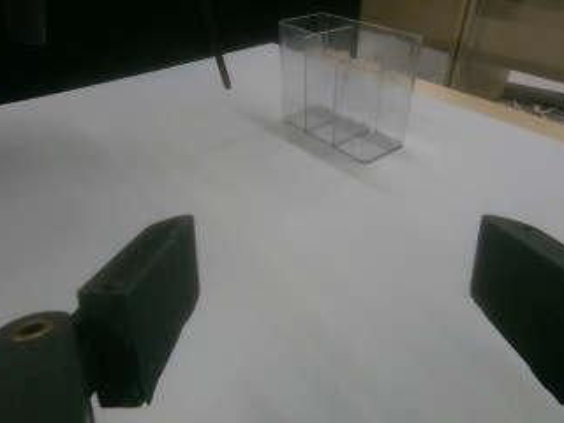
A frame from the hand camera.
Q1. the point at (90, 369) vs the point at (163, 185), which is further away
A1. The point at (163, 185) is more distant.

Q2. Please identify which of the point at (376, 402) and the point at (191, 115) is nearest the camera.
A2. The nearer one is the point at (376, 402).

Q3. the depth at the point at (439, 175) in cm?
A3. Maybe 33.1 centimeters.

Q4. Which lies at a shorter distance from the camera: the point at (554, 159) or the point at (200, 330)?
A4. The point at (200, 330) is closest.

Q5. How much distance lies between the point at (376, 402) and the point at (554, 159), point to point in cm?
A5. Roughly 30.2 centimeters in a straight line.

